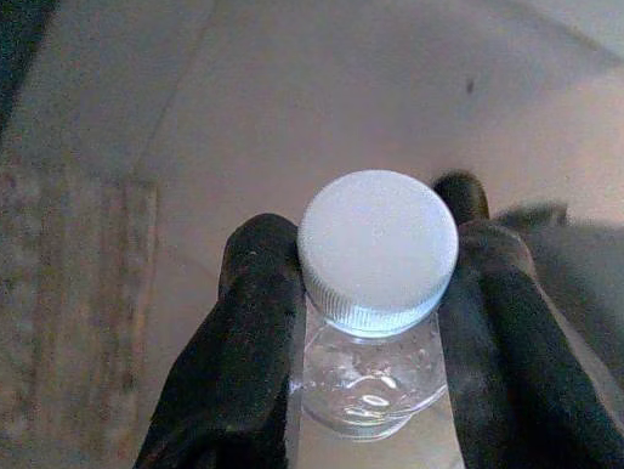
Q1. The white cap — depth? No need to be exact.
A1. About 8 cm.

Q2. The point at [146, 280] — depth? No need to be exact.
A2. About 73 cm.

